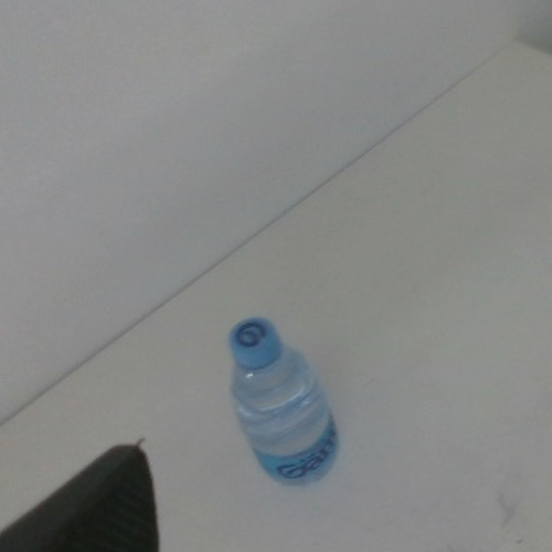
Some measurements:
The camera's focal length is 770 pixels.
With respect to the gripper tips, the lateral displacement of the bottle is six centimetres left.
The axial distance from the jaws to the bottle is thirty-five centimetres.
